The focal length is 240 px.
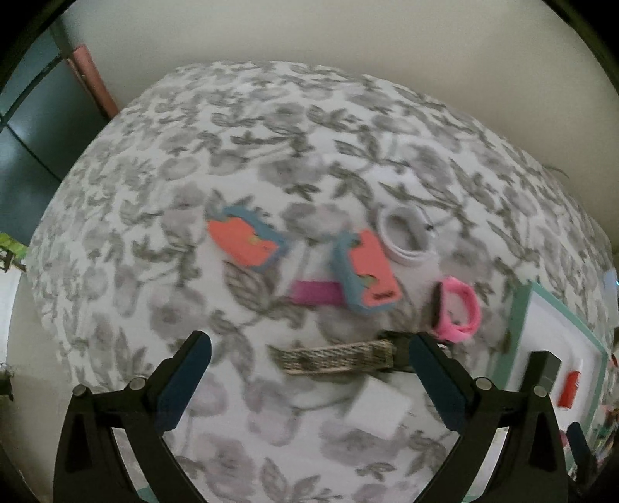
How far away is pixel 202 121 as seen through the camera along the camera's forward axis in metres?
0.299

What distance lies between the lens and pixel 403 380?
0.172m

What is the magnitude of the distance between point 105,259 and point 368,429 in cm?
34.5

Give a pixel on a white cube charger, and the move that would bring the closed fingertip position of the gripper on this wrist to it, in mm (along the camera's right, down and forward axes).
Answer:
[377, 412], offset (50, 71, 13)

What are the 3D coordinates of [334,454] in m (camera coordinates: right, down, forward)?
(0.022, 0.159, 0.153)

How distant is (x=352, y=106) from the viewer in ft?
0.937

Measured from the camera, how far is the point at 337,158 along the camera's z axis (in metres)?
0.247

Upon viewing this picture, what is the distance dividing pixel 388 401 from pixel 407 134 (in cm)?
30.6

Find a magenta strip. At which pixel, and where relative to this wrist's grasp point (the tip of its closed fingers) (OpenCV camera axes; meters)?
(315, 293), offset (0.006, -0.012, 0.062)

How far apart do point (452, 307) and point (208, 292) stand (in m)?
0.226

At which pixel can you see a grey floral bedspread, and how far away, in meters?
(271, 155), 0.257 meters

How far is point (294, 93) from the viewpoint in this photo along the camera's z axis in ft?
1.004

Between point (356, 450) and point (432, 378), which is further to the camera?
point (356, 450)

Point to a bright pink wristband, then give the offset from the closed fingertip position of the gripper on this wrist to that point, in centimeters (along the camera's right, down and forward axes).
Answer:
(459,312), offset (14.0, 0.8, 5.6)

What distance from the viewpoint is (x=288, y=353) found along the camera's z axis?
0.175m

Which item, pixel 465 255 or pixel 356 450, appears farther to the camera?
pixel 465 255

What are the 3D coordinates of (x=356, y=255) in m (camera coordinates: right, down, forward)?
(0.038, -0.008, 0.185)

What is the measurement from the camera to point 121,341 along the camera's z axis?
19.1cm

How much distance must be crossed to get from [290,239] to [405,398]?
0.167 meters

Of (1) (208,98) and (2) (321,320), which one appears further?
(1) (208,98)

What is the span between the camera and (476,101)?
0.882 ft

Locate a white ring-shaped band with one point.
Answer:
[406,236]
